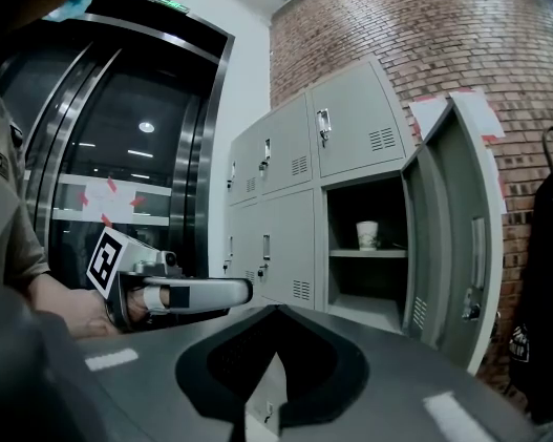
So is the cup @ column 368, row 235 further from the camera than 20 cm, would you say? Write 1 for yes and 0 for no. 1
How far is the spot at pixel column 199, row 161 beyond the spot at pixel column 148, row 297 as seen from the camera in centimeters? approx. 72.6 cm
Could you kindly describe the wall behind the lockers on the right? It has a brick pattern in reddish-brown tones, with some white paper attached to it.
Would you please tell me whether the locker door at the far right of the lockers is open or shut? It is swung wide open.
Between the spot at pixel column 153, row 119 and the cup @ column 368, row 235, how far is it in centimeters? approx. 141.9 cm
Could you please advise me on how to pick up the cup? Grip it gently around its sides and keep it level, as it may be easily crushed or have something in it.
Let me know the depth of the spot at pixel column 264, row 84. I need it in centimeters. approx. 137.9 cm
